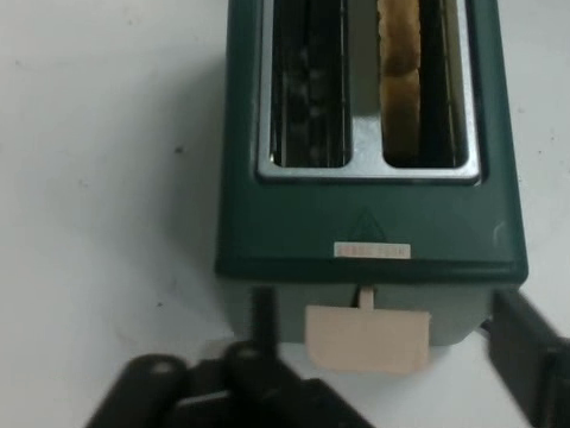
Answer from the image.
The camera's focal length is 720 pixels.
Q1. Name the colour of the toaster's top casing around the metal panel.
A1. It is dark green.

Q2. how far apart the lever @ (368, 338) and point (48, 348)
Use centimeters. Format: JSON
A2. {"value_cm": 22.6}

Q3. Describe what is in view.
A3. A two-slot toaster stands on a pale surface dotted with a few dark specks, with toasted bread in its right slot and nothing visible in its left slot. A wide lever sticks out from the end nearest the camera. Blurry black parts, probably the gripper's, show along the bottom and right edges.

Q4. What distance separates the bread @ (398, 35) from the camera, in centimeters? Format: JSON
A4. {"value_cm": 26.8}

